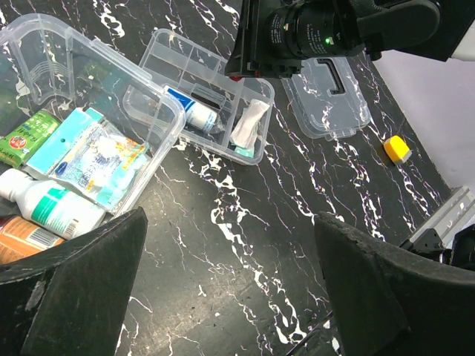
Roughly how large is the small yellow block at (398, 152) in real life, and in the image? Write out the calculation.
Actual size ≈ 5.5 cm
Edge pixels: (389, 139), (405, 161)
Apparent size = √((405 − 389)² + (161 − 139)²) = 27 px
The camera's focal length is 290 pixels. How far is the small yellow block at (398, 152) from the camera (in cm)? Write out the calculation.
Distance from the camera = focal length × actual size ÷ apparent size = 290 × 5.5 ÷ 27 = 59.1 cm
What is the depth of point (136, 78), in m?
0.27
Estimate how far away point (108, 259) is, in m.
0.10
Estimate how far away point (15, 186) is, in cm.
28.0
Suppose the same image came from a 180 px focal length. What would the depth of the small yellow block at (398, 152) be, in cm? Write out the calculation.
Distance from the camera = focal length × actual size ÷ apparent size = 180 × 5.5 ÷ 27 = 36.7 cm
